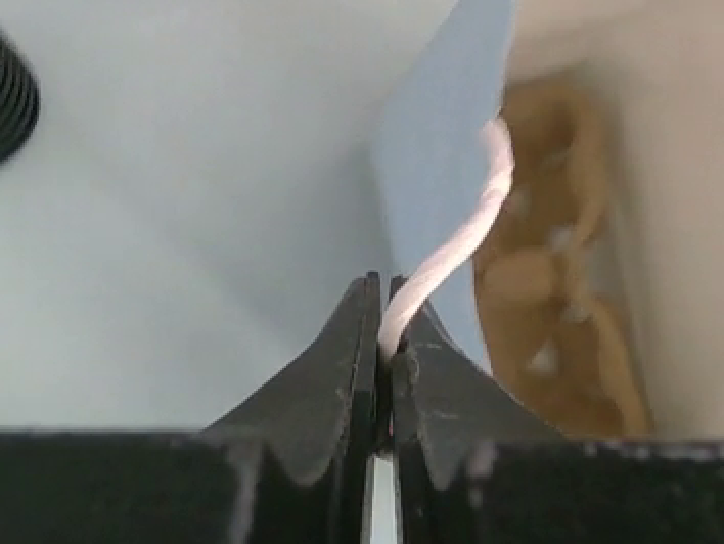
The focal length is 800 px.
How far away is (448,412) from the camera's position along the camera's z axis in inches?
3.43

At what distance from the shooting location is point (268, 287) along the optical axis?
48.3 centimetres

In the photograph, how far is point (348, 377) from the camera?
98 millimetres

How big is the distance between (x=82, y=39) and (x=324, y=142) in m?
0.167

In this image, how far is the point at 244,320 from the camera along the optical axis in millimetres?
480

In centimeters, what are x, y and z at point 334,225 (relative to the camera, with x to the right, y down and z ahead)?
(-1.7, -2.9, 48.9)

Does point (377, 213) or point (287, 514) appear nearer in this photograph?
point (287, 514)

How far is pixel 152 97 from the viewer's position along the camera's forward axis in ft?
1.629

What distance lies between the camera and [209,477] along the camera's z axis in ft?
0.115

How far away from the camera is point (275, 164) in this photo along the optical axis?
19.40 inches

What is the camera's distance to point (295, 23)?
50.5 cm

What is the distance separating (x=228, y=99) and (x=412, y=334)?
16.20 inches

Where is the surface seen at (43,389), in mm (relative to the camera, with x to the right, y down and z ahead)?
(-183, 67, 473)

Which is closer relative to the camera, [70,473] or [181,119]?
[70,473]

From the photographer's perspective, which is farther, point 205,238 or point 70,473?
point 205,238

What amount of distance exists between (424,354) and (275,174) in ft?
1.304

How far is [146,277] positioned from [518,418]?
16.61 inches

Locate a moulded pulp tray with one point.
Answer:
(559, 258)
